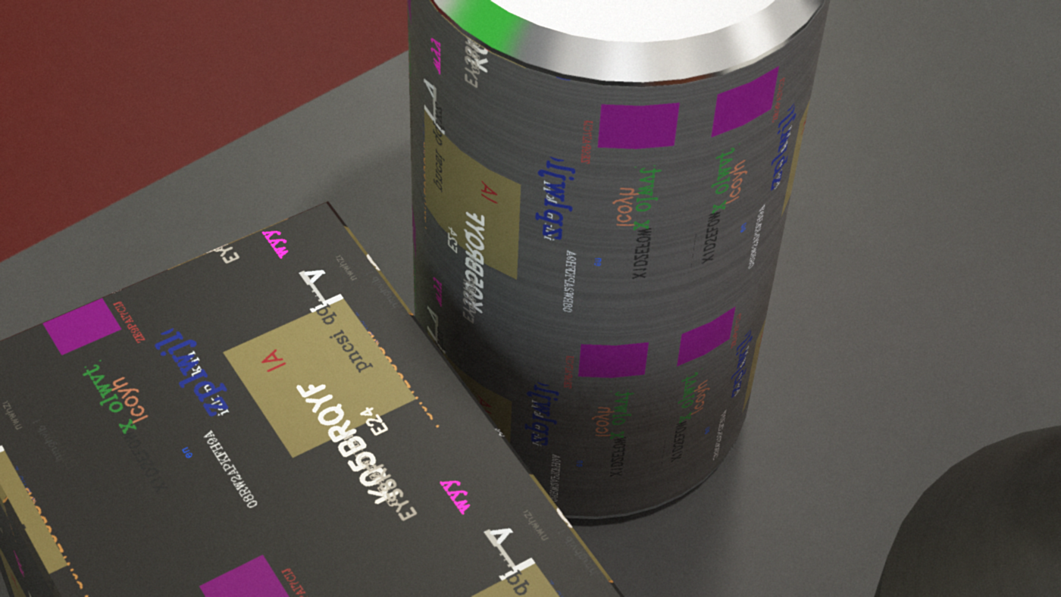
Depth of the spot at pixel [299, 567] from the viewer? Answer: 0.270 meters
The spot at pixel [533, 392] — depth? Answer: 0.335 meters
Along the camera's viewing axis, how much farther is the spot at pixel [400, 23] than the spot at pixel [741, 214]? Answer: 1.072 meters
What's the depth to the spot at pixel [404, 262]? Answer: 0.406 meters
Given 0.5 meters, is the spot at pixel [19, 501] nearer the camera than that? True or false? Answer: true
